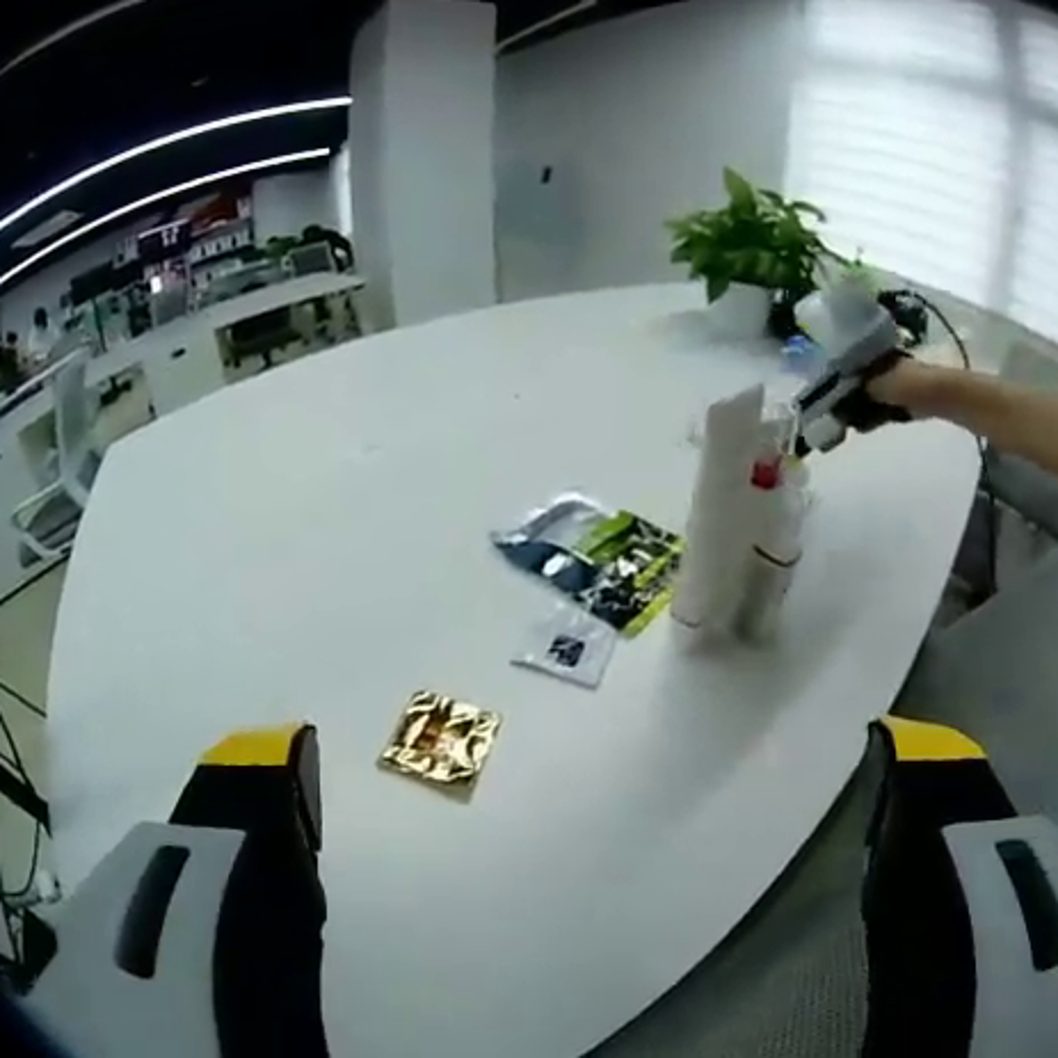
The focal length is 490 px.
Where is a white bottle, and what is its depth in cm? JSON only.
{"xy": [775, 549], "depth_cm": 28.3}
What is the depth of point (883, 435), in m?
0.621
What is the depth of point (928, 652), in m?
0.312
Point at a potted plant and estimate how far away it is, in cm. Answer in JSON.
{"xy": [755, 252], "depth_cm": 80.5}
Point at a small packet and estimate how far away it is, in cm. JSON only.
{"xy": [567, 645], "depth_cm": 33.4}
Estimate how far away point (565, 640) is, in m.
0.337
